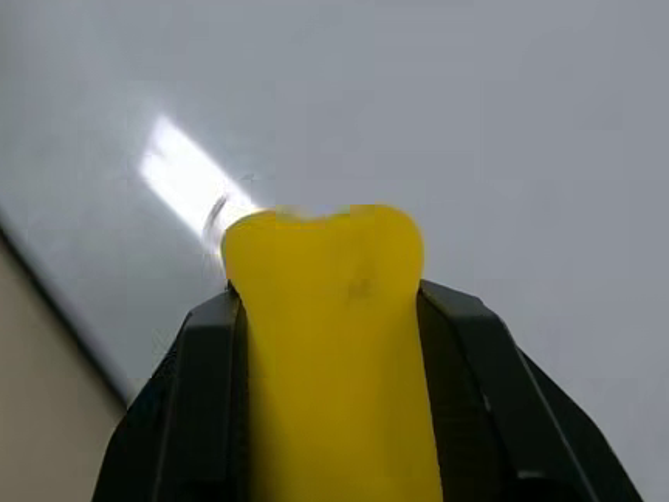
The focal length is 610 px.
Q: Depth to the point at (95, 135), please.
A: It's 163 mm away.
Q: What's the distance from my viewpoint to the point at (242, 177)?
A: About 162 mm.
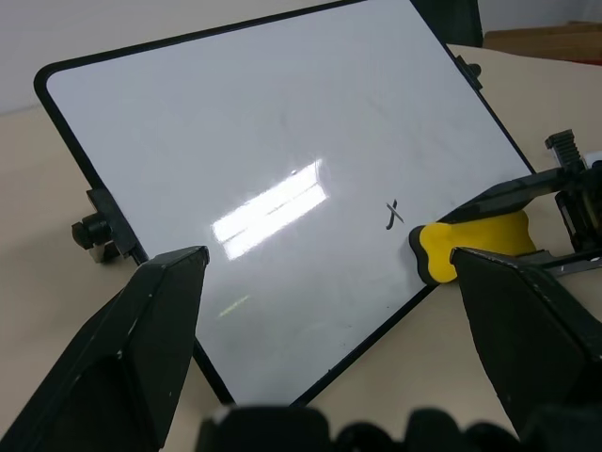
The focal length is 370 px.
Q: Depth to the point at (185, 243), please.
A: It's 171 mm away.
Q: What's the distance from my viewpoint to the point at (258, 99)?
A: About 211 mm.
